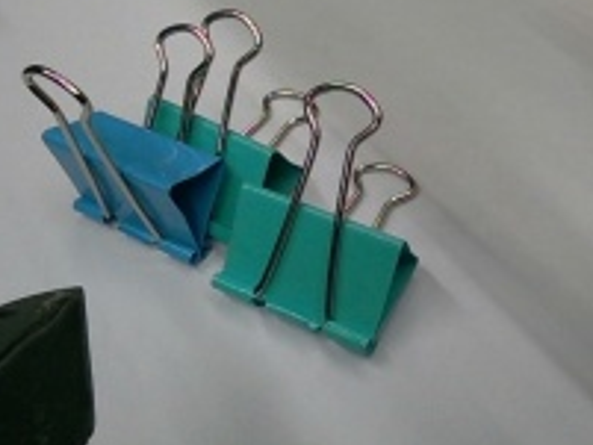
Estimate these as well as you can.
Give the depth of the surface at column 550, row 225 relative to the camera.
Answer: 16.0 cm.
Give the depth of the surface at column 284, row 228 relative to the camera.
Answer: 14.7 cm.
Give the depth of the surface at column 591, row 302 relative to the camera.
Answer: 14.5 cm.
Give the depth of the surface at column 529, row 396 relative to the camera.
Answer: 13.3 cm.
